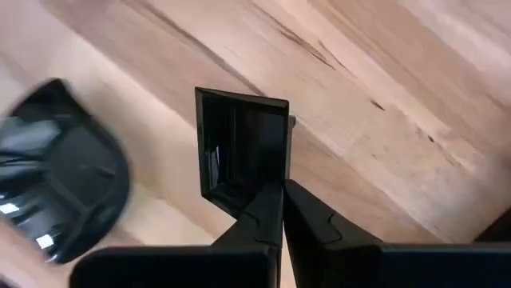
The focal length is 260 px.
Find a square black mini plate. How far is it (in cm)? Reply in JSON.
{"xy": [239, 148], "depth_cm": 12.7}
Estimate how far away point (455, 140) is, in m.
0.157
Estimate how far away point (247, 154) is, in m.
0.125
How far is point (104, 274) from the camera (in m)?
0.035
